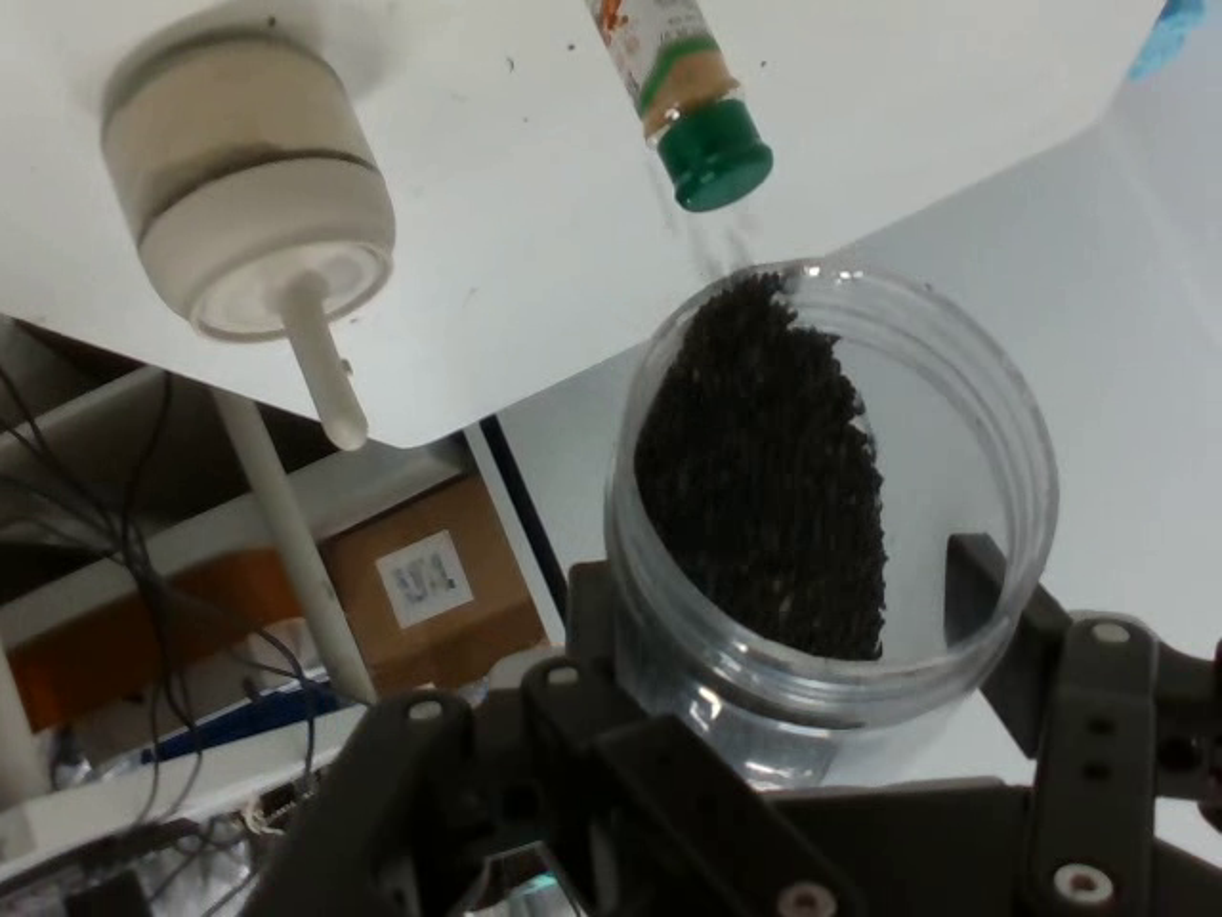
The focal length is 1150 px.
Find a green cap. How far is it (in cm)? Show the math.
Location: (715, 153)
Edge pixels: (697, 109), (734, 201)
Apparent size = √((734 - 697)² + (201 - 109)²) = 99 px
Physical size ≈ 3.6 cm
Depth = focal length × physical size / apparent size = 1150 × 3.6 / 99 = 41.8 cm
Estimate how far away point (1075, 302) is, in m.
1.038
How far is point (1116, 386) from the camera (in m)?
1.028
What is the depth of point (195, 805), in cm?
89.2
